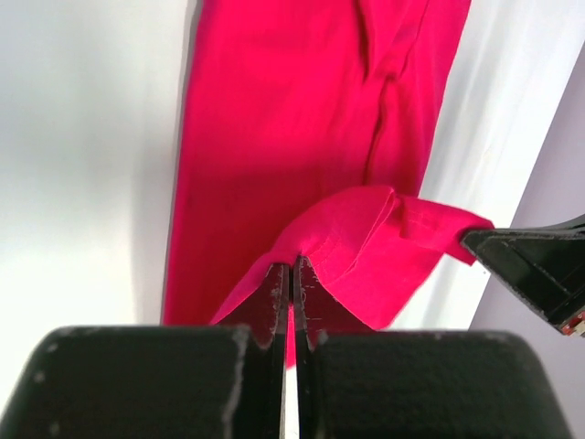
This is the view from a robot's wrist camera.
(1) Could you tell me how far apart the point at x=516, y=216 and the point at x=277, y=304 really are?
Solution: 71.1 cm
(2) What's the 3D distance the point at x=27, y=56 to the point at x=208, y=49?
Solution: 6.8 cm
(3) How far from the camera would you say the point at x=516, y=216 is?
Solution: 66.1 cm
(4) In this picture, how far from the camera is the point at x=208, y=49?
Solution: 16.1 cm
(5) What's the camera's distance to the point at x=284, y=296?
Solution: 9.9 cm
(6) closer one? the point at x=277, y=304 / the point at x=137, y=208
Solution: the point at x=277, y=304
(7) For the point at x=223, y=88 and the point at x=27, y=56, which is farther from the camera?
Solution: the point at x=223, y=88
